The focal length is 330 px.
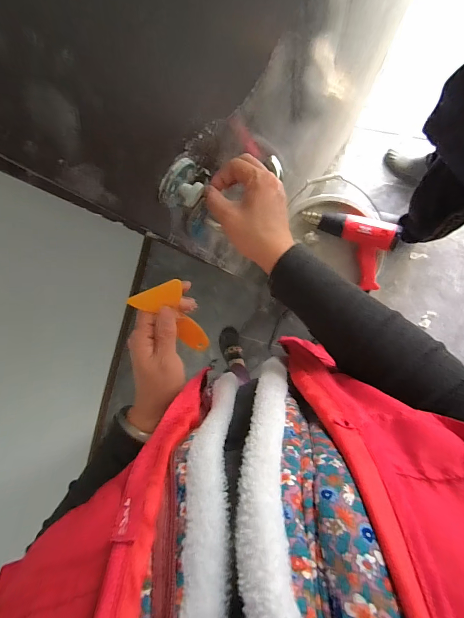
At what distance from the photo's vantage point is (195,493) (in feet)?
0.632

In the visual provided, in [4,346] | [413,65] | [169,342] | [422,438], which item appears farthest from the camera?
[413,65]

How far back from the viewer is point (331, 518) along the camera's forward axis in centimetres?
16.5

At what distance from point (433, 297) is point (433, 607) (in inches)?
62.26

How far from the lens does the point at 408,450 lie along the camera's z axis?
8.36 inches

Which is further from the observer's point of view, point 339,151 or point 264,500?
point 339,151

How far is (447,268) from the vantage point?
1438 mm

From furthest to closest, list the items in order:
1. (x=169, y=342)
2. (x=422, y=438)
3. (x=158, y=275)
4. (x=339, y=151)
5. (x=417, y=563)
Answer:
(x=158, y=275) → (x=339, y=151) → (x=169, y=342) → (x=422, y=438) → (x=417, y=563)

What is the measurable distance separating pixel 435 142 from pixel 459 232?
3.342 feet

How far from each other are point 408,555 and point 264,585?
68mm

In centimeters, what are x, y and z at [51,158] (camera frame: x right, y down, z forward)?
(-9.9, -8.3, 17.9)

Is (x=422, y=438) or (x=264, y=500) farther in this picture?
(x=422, y=438)

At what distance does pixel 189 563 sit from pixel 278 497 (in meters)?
0.055

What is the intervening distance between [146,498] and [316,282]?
233 mm

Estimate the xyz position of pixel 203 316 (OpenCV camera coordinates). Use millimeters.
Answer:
(-155, 42, 1747)

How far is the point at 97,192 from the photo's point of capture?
0.739 ft

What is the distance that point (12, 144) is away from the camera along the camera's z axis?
0.157 metres

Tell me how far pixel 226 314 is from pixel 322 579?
5.256 feet

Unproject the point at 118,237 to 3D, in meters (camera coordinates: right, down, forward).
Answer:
(-0.512, -0.321, 1.470)

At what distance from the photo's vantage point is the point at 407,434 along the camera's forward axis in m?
0.226

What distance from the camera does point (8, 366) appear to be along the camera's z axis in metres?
0.634

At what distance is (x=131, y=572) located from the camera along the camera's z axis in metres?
0.167

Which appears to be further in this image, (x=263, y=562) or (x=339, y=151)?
(x=339, y=151)
